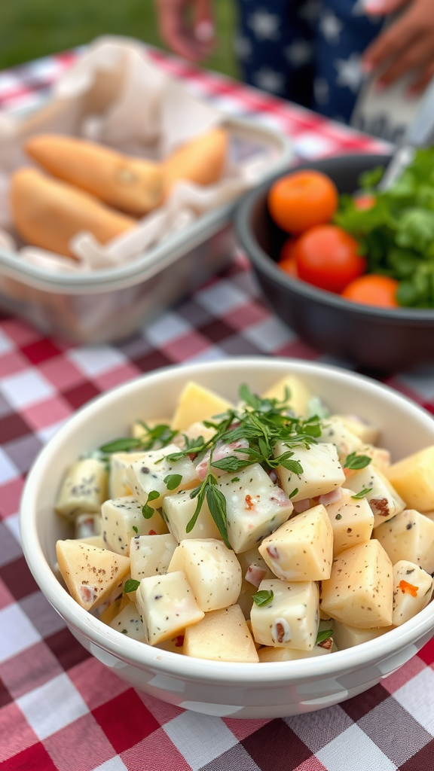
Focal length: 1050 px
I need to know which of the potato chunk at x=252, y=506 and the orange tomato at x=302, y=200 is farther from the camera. The orange tomato is further.
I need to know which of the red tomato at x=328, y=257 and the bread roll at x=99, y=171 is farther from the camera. The bread roll is further.
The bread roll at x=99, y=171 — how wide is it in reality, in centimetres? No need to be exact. Best guess: 4 centimetres.
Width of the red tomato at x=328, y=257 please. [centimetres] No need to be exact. My estimate is 5 centimetres.
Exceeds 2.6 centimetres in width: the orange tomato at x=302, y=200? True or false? True
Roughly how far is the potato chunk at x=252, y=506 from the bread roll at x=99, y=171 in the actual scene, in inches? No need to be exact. 18 inches or so.
